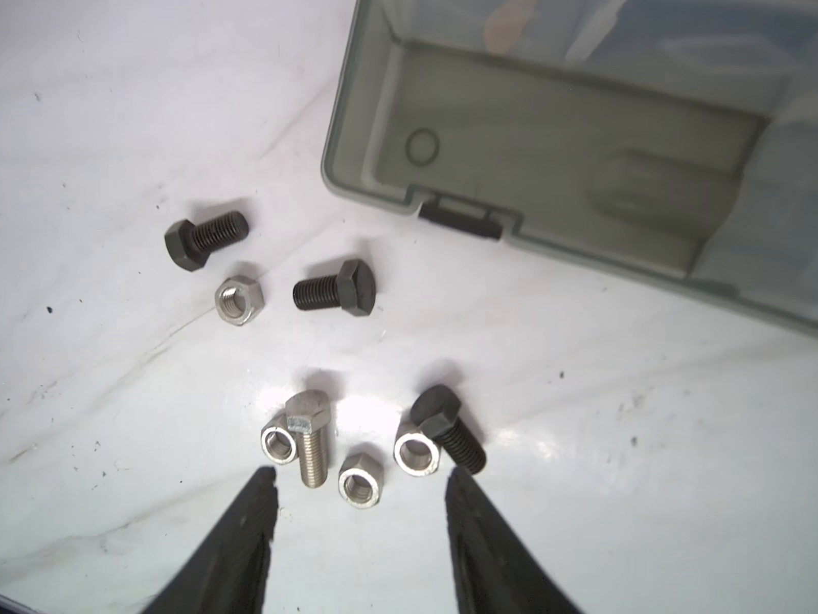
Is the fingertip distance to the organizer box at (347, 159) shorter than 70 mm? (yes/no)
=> no
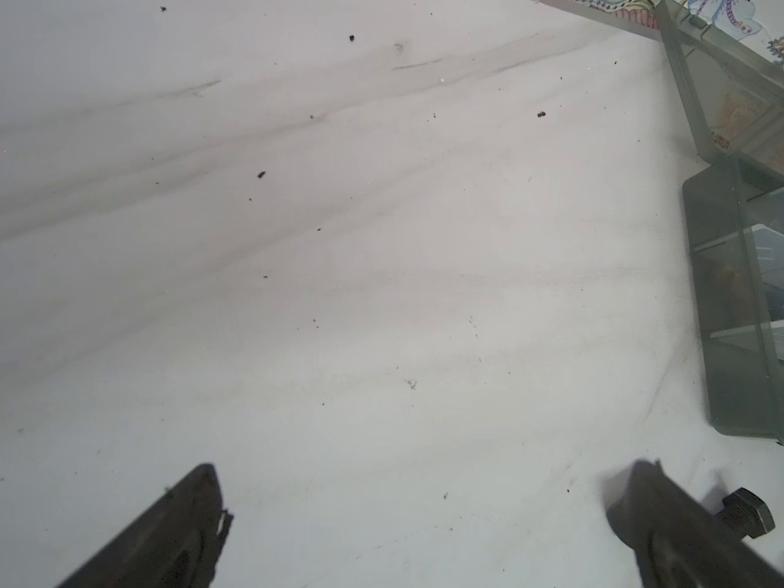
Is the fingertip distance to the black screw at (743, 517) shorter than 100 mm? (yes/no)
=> no
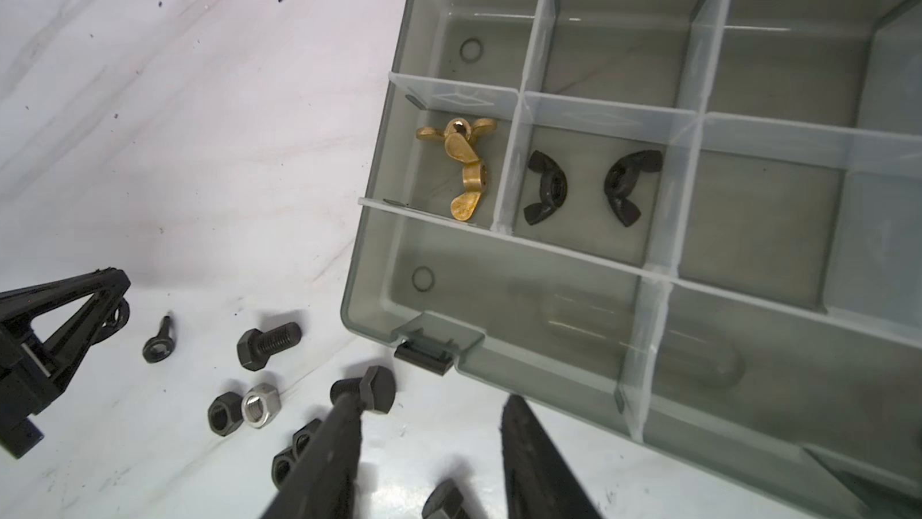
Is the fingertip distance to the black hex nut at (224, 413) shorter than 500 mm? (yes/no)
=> yes
